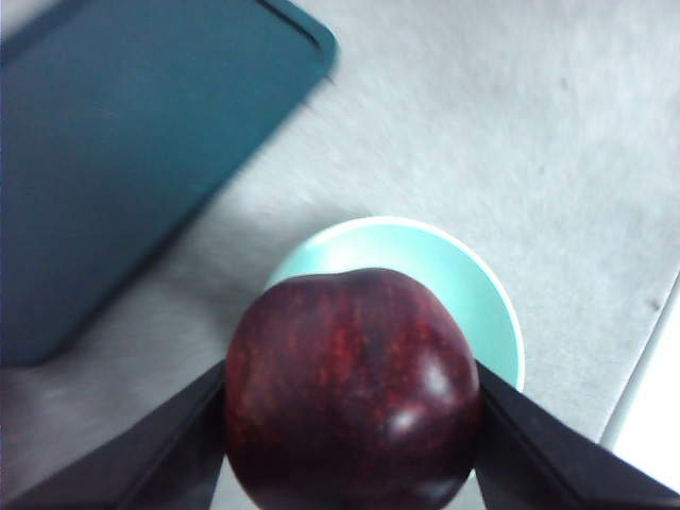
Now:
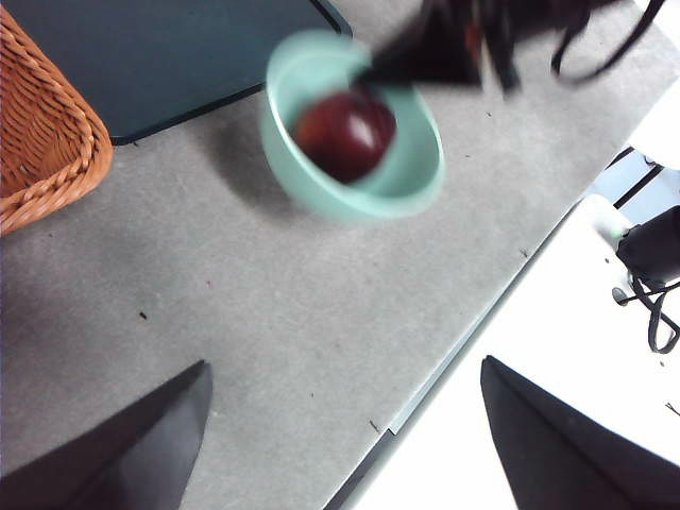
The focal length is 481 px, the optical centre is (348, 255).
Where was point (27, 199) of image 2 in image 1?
out of view
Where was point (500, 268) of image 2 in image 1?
[623, 349]
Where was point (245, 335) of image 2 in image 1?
out of view
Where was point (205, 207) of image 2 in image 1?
hidden
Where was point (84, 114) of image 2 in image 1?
out of view
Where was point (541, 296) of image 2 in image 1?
out of view
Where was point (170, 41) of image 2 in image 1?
[87, 170]
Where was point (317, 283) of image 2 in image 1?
hidden
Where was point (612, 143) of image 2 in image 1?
out of view
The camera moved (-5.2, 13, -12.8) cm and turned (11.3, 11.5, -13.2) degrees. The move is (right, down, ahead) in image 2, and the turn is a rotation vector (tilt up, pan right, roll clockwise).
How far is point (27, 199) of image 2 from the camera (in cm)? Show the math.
Match in image 1: out of view, so can't triangulate
Depth ~ 22.7 cm
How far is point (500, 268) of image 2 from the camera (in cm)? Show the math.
Match in image 1: (623, 349)
Lens distortion: small
With the camera's turn undone = (623, 349) rotated by (-11.3, -11.5, 13.2) degrees = (483, 490)
Disparity in y = 490 - 268 = 222 px
Pixels from centre = 490 - 255 = 235 px
Depth = (focal length * move down - pixels from centre * move ahead) / disparity = (481 * 13 - 235 * (-12.8)) / 222 = (6253 - (-3008)) / 222 = 9261 / 222 = 41.7 cm
